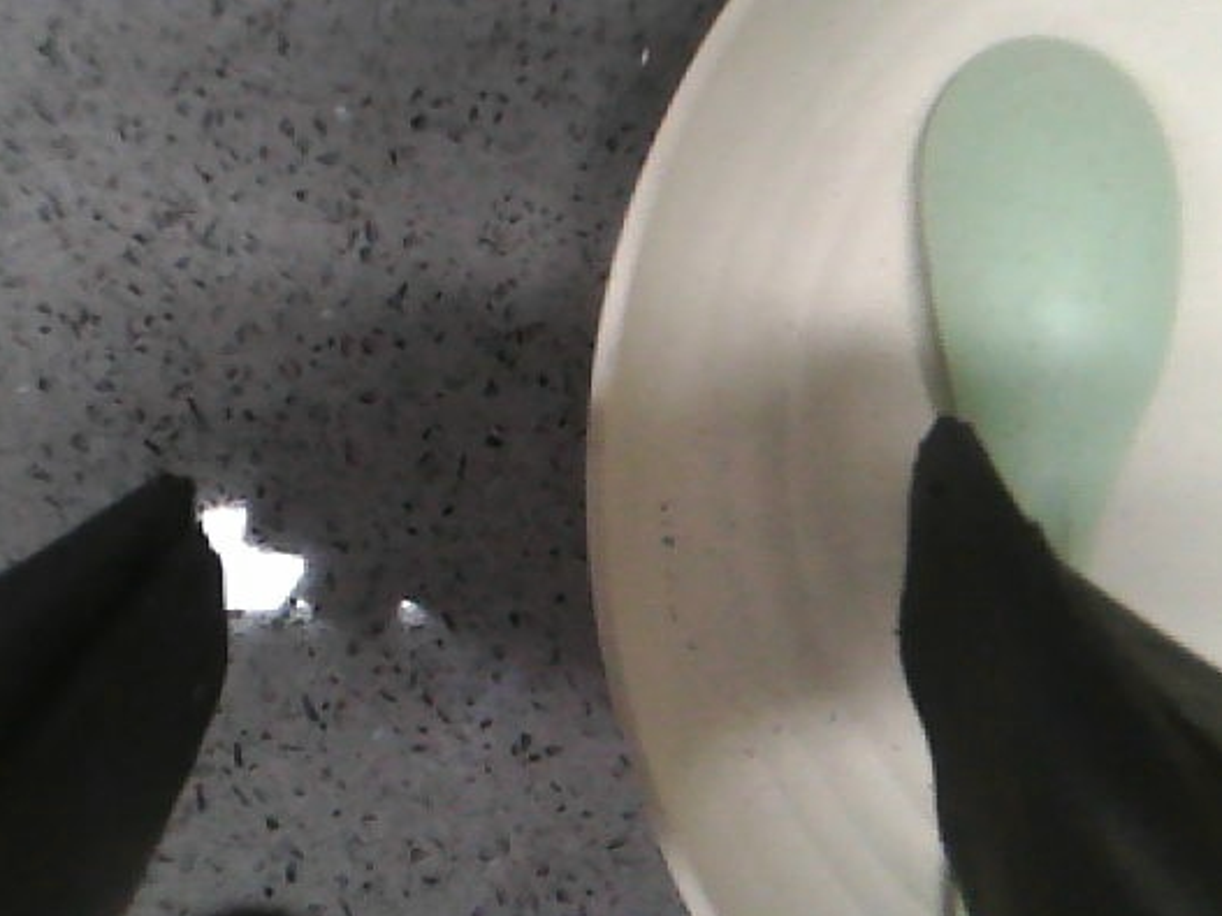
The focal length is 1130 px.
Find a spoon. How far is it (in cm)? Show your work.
Pixel: (1051, 256)
Edges: (924, 299), (1176, 299)
Apparent size = 1176 - 924 = 252 px
Real size: about 3.6 cm
Depth = focal length * real size / apparent size = 1130 * 3.6 / 252 = 16.1 cm
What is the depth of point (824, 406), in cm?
17.3
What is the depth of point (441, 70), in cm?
17.2
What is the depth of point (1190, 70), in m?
0.173
